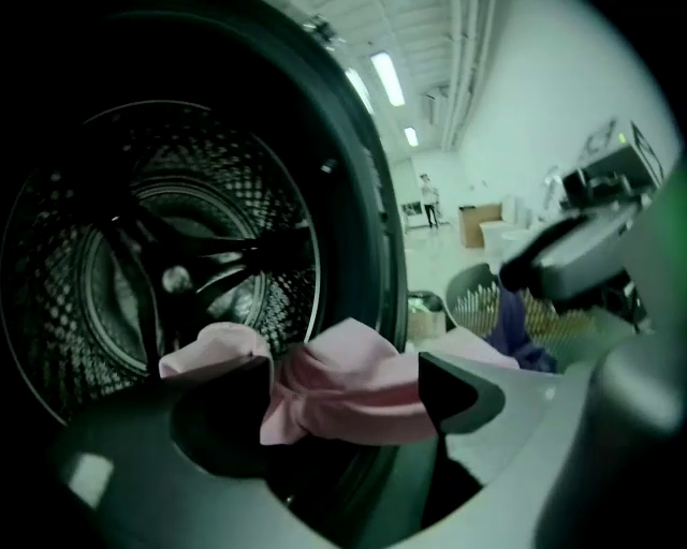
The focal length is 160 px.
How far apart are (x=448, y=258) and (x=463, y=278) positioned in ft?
6.34

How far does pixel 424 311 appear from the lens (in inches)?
28.46

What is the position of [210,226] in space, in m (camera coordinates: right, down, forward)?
(-0.391, -0.145, 0.381)

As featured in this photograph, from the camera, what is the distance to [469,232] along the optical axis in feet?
6.33

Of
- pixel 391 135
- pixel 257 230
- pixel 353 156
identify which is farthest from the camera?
pixel 391 135

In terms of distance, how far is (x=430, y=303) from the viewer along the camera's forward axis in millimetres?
780

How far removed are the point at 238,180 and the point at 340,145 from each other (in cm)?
34.0

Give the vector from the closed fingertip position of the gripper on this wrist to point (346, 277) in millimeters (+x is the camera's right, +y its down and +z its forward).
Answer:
(-7, -52, 84)

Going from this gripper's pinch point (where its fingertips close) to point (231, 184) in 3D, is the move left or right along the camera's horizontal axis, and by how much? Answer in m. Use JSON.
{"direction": "left", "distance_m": 0.305}

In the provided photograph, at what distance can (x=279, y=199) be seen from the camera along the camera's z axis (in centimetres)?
32.5

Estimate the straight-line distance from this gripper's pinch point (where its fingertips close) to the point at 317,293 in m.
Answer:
0.12

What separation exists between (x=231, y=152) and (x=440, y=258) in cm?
225.7

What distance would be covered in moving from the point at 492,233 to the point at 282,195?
7.513ft

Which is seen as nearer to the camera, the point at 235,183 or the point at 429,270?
the point at 235,183

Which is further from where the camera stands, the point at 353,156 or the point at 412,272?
the point at 412,272

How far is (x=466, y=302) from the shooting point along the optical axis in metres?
0.31

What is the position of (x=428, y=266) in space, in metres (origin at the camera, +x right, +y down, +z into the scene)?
(1.014, -0.122, 1.836)

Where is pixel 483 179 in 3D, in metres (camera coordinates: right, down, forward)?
(2.754, -1.937, 2.345)

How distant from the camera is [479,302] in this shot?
31.6 cm

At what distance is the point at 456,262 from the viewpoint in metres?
1.71

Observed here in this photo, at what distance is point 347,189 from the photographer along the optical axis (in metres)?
0.15

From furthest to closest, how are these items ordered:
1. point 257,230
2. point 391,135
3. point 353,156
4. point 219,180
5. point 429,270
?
point 391,135, point 429,270, point 257,230, point 219,180, point 353,156

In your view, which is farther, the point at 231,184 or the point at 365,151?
the point at 231,184

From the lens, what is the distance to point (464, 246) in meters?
2.13

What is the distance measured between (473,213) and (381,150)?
96.81 inches

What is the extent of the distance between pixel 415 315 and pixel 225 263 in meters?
0.75
